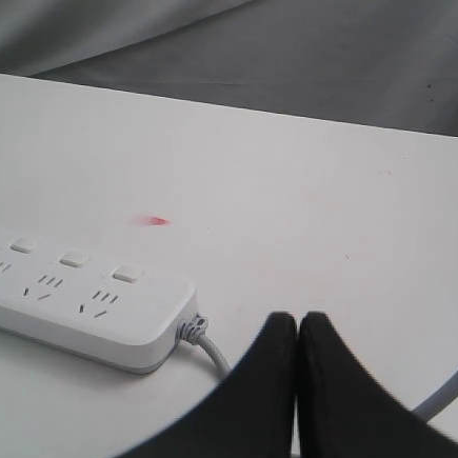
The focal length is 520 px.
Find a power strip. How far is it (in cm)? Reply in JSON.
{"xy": [103, 310], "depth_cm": 33.1}
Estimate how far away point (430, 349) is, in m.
0.364
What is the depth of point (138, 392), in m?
0.319
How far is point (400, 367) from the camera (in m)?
0.349
